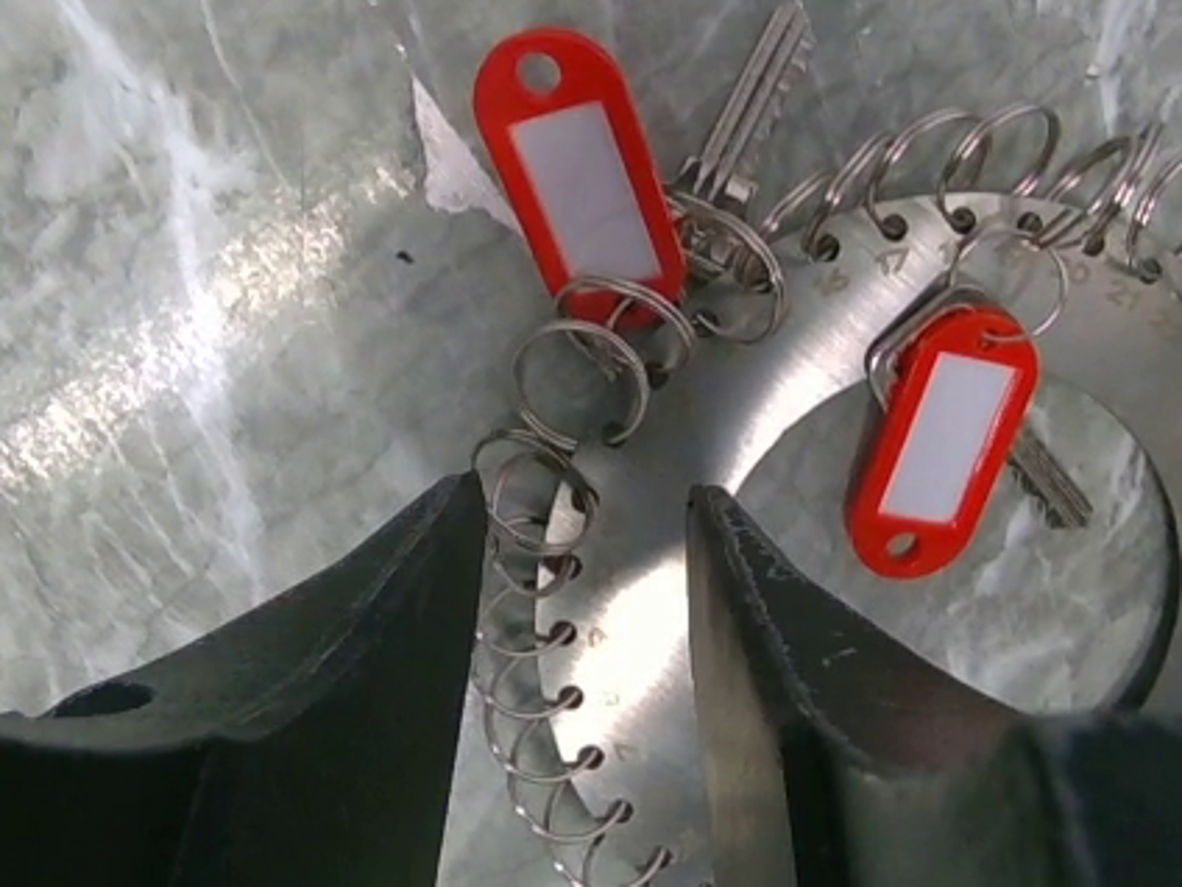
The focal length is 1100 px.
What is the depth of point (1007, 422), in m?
0.18
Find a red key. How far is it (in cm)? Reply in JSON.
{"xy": [921, 492], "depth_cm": 18.1}
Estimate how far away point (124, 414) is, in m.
0.17
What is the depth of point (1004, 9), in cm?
17.2
